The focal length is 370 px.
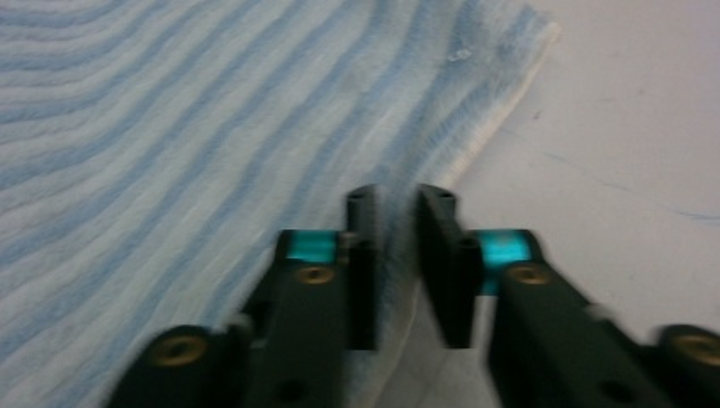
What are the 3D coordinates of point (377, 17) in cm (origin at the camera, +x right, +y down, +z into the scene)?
(0.8, -7.7, 15.3)

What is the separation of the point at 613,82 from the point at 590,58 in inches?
0.53

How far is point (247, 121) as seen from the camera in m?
0.122

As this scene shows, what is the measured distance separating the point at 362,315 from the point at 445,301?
17 mm

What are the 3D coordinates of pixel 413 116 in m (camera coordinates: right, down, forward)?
(0.017, -0.027, 0.115)

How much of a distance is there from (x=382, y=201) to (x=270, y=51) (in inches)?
3.20

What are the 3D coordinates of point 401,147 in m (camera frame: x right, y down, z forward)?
(0.012, -0.016, 0.108)

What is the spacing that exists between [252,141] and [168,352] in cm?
7.5

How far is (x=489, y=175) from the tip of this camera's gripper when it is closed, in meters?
0.038

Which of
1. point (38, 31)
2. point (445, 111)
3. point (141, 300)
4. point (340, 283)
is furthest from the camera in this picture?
point (38, 31)

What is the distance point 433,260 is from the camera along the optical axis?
0.266ft

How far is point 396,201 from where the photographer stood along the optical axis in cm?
9.9

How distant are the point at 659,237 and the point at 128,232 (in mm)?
154

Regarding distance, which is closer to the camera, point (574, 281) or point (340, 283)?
point (340, 283)

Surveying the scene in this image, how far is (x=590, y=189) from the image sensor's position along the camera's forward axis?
0.387ft

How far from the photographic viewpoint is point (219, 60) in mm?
141

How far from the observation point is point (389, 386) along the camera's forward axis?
90 millimetres

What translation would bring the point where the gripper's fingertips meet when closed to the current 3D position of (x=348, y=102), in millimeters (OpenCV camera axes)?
(-12, -40, 10)

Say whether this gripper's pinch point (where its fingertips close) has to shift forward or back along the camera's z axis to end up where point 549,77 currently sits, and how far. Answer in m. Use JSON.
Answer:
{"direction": "forward", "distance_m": 0.027}

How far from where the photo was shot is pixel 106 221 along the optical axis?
103mm

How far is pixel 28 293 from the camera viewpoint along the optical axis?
0.309ft

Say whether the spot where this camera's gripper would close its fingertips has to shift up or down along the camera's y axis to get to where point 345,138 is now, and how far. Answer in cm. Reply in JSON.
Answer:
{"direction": "up", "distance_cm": 2.6}

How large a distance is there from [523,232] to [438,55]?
0.079m

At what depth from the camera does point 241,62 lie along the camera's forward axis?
139 millimetres

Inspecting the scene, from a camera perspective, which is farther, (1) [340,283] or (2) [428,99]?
(2) [428,99]

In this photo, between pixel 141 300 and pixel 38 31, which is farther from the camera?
pixel 38 31

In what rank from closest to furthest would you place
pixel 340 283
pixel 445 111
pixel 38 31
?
1. pixel 340 283
2. pixel 445 111
3. pixel 38 31
